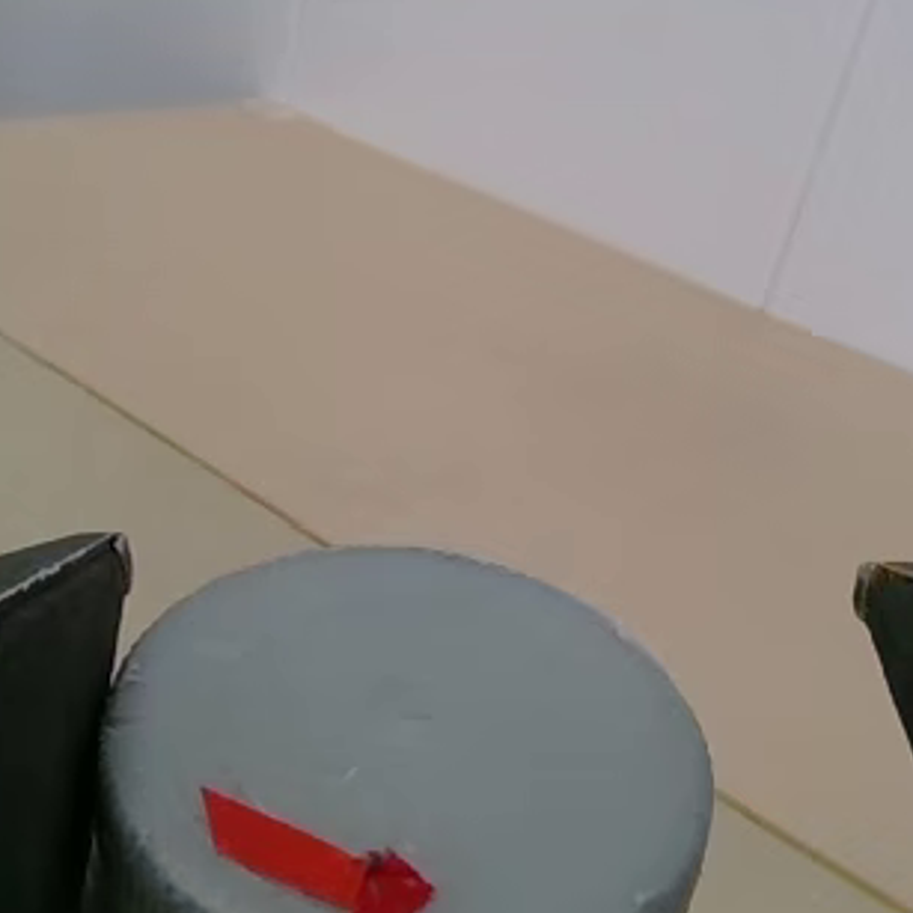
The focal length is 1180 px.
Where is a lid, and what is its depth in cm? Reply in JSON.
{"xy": [414, 703], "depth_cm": 8.6}
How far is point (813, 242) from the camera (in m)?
0.673
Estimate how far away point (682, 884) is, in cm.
8.1
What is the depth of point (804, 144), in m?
0.662
